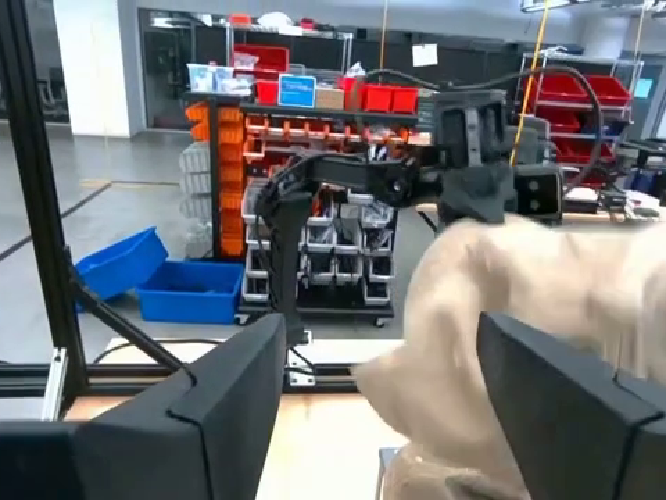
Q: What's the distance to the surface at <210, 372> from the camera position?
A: About 72 mm.
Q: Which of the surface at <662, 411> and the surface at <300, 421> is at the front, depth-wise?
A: The surface at <662, 411>.
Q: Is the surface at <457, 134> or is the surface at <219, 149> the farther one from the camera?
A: The surface at <219, 149>.
